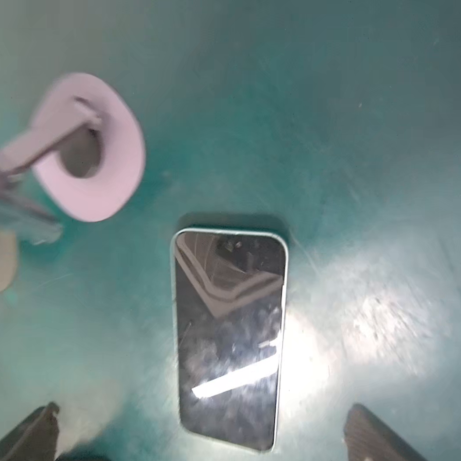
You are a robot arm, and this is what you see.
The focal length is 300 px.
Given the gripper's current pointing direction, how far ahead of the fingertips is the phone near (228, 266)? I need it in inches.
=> 4.1 inches
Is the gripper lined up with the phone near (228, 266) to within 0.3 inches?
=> No
